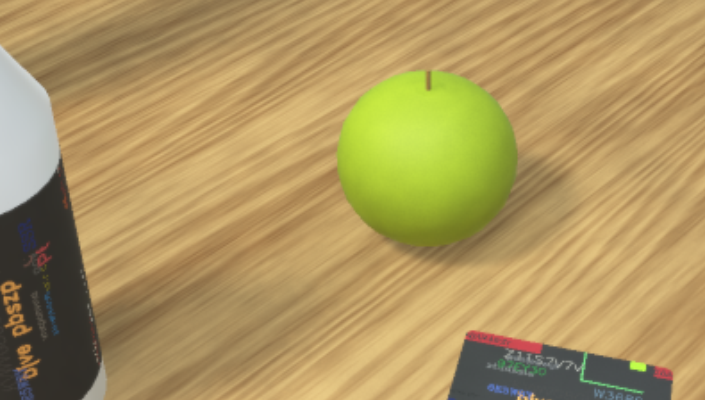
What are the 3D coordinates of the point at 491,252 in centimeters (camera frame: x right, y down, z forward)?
(6.5, 2.4, 55.0)

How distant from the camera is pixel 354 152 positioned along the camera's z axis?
1.705ft

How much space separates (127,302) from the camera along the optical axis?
528mm

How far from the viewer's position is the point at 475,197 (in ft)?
1.679

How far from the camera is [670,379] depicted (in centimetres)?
48.7

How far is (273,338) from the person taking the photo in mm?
509

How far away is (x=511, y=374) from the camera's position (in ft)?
1.609

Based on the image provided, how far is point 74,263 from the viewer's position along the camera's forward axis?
0.435 m

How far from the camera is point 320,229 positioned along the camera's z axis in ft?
1.853

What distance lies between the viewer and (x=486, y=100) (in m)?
0.524
